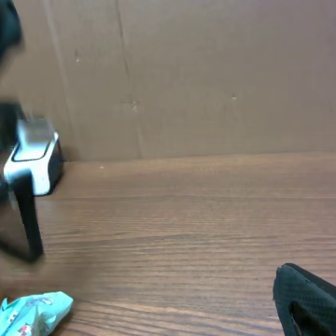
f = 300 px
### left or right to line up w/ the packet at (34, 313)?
left

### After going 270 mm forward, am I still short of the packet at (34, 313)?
Nope

